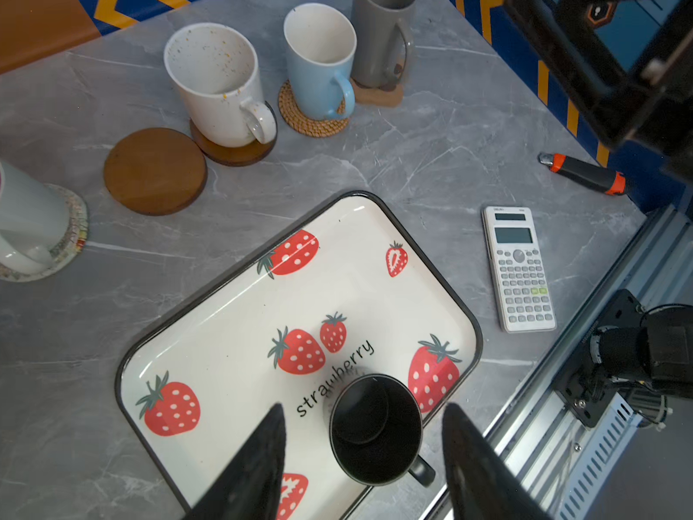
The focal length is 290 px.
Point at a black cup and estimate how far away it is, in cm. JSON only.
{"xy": [374, 412], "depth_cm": 33.0}
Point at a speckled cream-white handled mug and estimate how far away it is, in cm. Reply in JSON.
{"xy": [209, 56], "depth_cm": 34.0}
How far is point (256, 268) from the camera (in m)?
0.350
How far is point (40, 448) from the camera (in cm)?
27.9
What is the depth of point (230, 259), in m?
0.357
